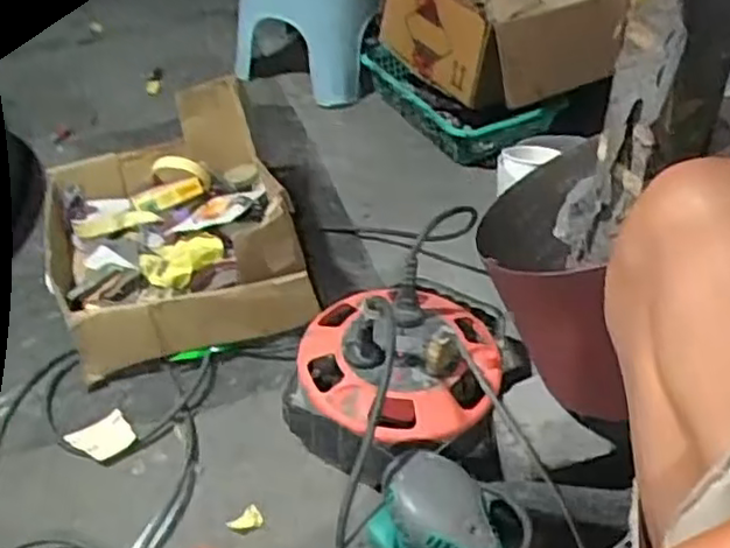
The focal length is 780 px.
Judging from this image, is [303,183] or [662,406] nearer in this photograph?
[662,406]

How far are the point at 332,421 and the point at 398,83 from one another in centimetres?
71.6

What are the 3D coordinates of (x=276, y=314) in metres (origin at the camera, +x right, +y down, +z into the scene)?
(-0.099, 0.045, 0.872)

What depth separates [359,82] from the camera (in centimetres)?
128.5

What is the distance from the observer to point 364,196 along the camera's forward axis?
1.188 meters

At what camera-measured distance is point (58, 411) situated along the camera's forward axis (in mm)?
840

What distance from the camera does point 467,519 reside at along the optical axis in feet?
1.956

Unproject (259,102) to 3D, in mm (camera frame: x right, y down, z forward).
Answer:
(-180, -294, 1329)

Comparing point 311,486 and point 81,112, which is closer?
point 311,486

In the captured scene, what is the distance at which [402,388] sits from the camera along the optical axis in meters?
0.750

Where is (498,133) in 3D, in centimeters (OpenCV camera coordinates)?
(20.1, -21.1, 117.0)

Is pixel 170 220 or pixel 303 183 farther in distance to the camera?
pixel 303 183

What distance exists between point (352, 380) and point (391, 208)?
1.563ft

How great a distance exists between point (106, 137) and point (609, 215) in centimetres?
95.2

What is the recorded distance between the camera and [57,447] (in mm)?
807

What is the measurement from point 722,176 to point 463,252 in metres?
0.609

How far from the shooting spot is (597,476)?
2.218 ft

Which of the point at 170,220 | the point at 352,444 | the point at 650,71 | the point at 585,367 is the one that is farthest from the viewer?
the point at 170,220

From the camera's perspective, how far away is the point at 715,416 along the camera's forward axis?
0.399 metres

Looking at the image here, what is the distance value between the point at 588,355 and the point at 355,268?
0.448 metres

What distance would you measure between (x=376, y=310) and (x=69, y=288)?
446mm

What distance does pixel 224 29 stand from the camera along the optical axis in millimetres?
1559

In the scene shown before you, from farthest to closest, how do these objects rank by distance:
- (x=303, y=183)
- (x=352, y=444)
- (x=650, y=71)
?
(x=303, y=183)
(x=352, y=444)
(x=650, y=71)
